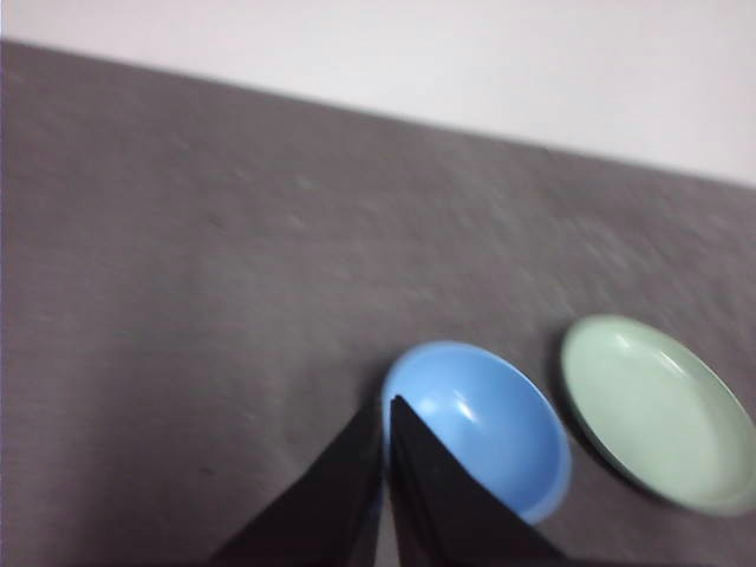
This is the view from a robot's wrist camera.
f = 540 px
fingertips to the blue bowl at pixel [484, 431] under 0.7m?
Yes
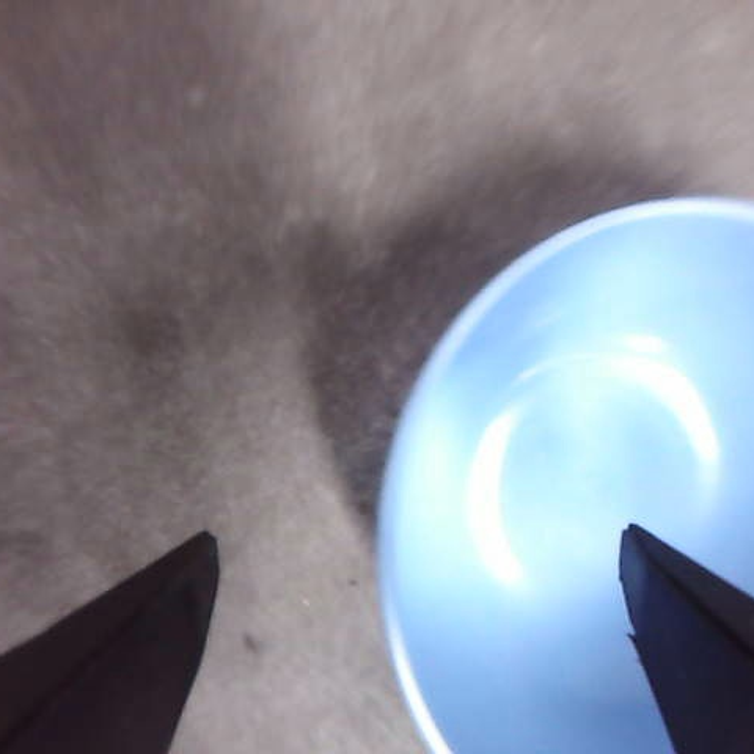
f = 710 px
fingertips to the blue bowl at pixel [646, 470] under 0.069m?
No
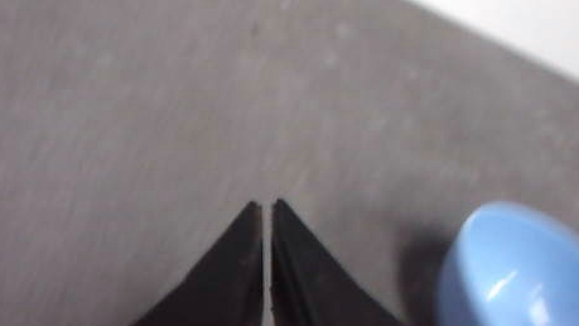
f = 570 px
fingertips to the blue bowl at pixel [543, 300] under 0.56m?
Yes
